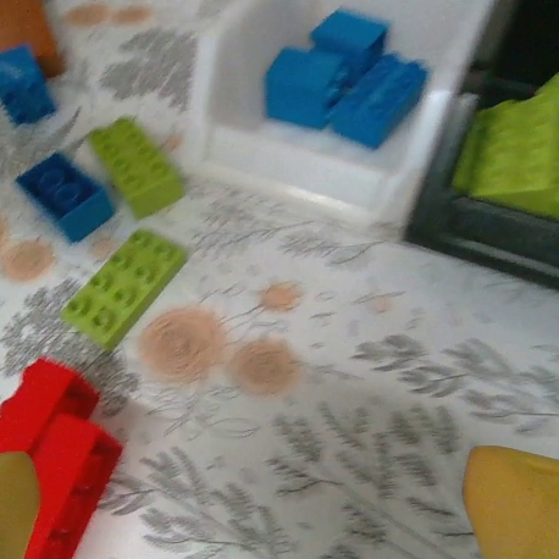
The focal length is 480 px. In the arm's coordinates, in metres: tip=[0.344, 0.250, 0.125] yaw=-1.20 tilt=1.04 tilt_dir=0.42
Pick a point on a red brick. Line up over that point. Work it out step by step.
Red brick: at (53, 458)
Going straight down, the gripper lands at: (274, 543)
Offset right in the image ≈ -0.079 m
Offset up in the image ≈ 0.025 m
Image right, in the arm's axes = (cos(yaw), sin(yaw)) = (cos(-1.20), sin(-1.20)) = (0.362, -0.932)
Image up, in the arm's axes = (-sin(yaw), cos(yaw)) = (0.932, 0.362)
Move = offset right × image right + offset up × image up = -0.079 × (0.362, -0.932) + 0.025 × (0.932, 0.362) = (-0.005, 0.083) m
New position = tip + move = (0.344, 0.250) + (-0.005, 0.083) = (0.339, 0.333) m
Length of the move = √((-0.005)² + 0.083²) = 0.083 m
Lined up to begin with (within 0.02 m)? 0.083 ≥ 0.02, so no
